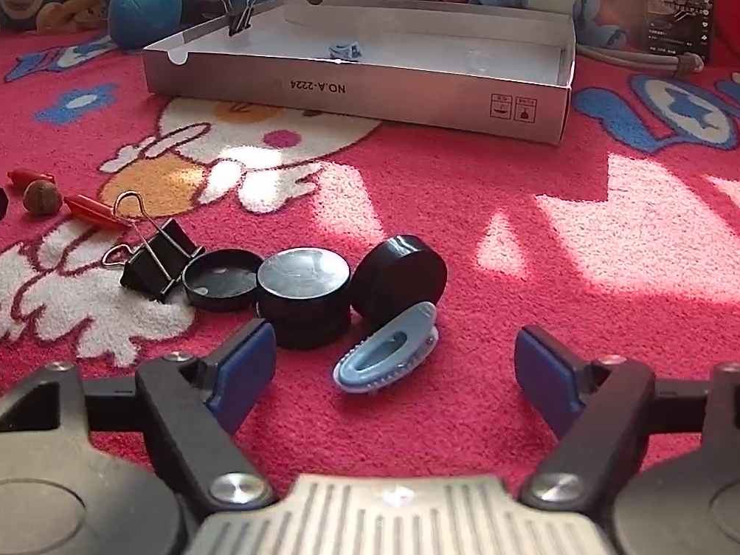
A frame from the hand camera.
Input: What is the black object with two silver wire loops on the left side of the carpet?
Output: It is a binder clip.
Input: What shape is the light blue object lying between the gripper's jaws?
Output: It is a long, pointed oval with an opening in the middle.
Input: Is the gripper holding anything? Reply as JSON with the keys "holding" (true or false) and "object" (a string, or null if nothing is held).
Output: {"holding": false, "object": null}
